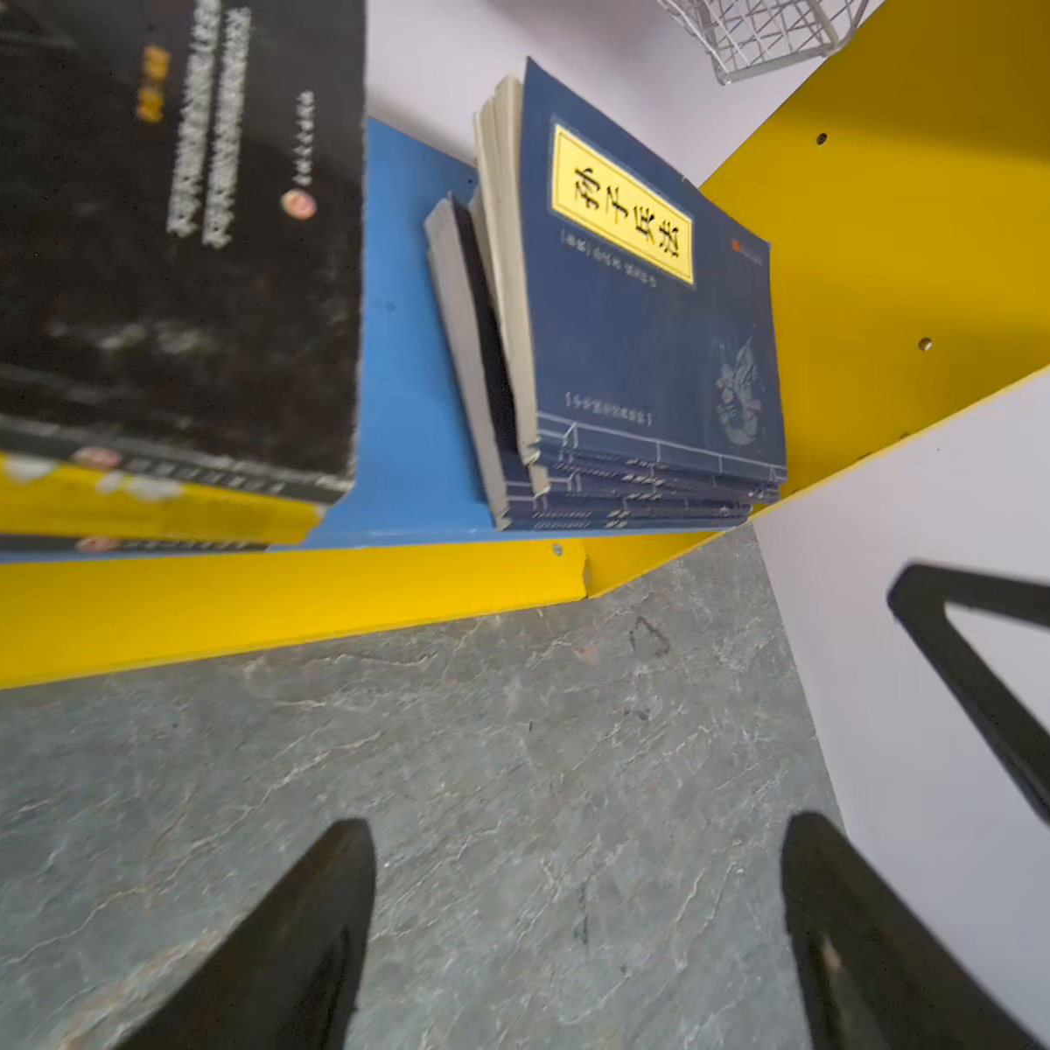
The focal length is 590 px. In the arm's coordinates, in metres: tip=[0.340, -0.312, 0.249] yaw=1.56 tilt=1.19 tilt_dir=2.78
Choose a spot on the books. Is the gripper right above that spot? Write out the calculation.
Books: at (646, 300)
Where the gripper would land: (187, 915)
Error right in the picture ≈ 0.065 m
Error up in the picture ≈ 0.206 m
Picture right, in the arm's axes = (cos(yaw), sin(yaw)) = (cos(1.56), sin(1.56)) = (0.011, 1.000)
Picture up, in the arm's axes = (-sin(yaw), cos(yaw)) = (-1.000, 0.011)
Move = error right × picture right + error up × picture up = 0.065 × (0.011, 1.000) + 0.206 × (-1.000, 0.011) = (-0.205, 0.067) m
New position = tip + move = (0.340, -0.312) + (-0.205, 0.067) = (0.135, -0.245) m
Distance to move = √((-0.205)² + 0.067²) = 0.216 m
Lined up (within 0.02 m)? 0.216 ≥ 0.02, so no
